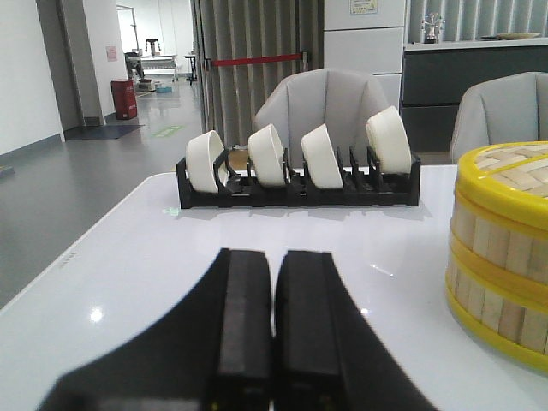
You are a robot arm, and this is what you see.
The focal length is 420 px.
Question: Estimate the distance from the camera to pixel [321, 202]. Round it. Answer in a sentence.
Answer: It's roughly 71 cm from the lens.

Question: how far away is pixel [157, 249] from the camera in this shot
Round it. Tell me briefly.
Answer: Around 59 cm.

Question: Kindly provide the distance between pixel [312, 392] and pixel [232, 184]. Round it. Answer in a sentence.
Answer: It's about 70 cm.

